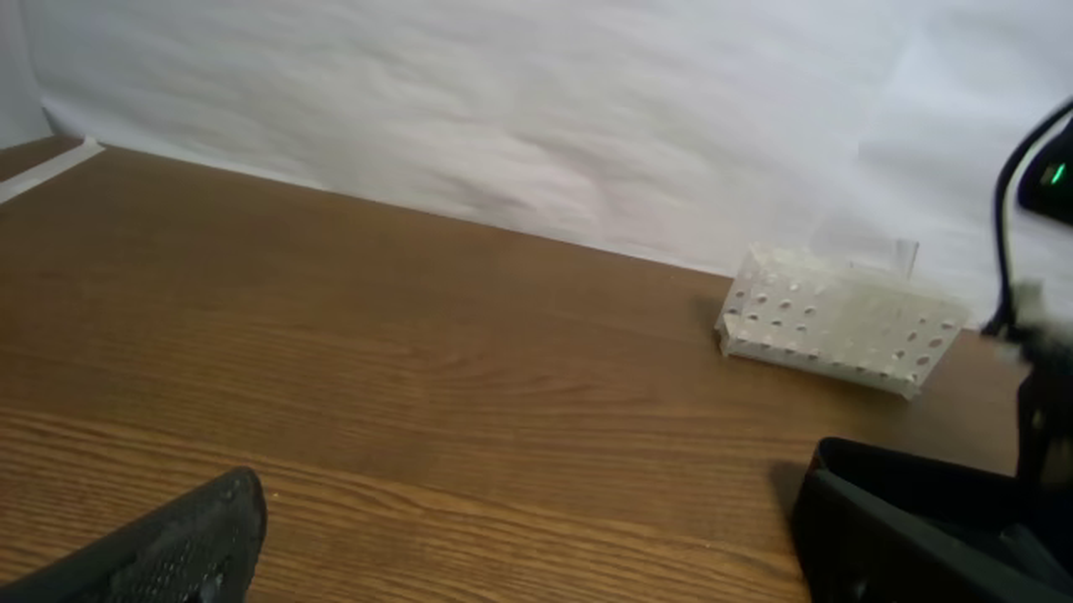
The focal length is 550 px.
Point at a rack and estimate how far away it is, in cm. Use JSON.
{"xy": [837, 319], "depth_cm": 46.1}
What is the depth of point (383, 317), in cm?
44.0
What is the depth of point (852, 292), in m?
0.45
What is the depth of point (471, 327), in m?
0.45
